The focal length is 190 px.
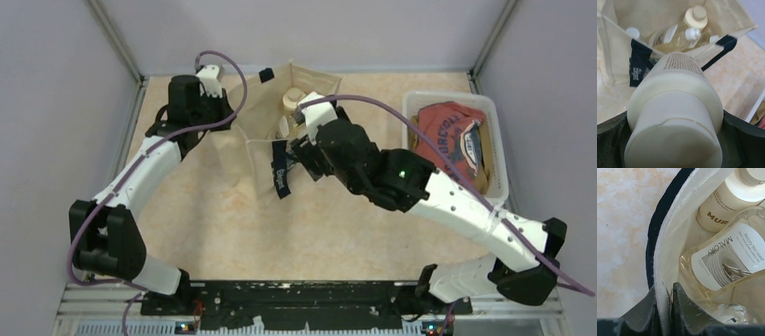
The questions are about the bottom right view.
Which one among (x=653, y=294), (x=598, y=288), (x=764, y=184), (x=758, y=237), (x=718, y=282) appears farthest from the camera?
(x=598, y=288)

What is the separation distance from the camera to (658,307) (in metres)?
0.096

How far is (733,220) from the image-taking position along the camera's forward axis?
0.827ft

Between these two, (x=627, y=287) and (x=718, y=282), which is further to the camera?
(x=627, y=287)

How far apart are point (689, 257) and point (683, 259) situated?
0.011 m

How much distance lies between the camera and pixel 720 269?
10.56 inches

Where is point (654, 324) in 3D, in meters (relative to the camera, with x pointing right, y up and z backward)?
(-0.012, -0.033, -0.084)

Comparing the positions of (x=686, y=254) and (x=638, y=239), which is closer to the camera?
(x=686, y=254)

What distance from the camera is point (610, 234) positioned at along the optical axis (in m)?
0.330

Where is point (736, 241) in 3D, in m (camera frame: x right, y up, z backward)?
(0.067, 0.012, -0.239)

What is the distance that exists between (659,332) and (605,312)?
24.9 cm

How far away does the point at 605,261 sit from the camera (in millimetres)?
318

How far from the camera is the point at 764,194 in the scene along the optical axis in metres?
0.251

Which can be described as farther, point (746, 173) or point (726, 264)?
point (726, 264)

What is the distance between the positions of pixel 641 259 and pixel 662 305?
0.795 feet

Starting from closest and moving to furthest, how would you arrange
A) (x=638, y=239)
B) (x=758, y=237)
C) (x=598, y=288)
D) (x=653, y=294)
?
(x=653, y=294) < (x=758, y=237) < (x=598, y=288) < (x=638, y=239)

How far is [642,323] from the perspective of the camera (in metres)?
0.075

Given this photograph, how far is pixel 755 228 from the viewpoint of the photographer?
0.232 metres

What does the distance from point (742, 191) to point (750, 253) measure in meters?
0.079

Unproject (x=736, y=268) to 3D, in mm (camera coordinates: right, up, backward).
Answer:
(73, -22, -256)

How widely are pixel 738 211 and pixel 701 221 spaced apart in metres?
0.090

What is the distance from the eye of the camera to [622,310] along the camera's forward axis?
306mm

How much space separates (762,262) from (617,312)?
232mm
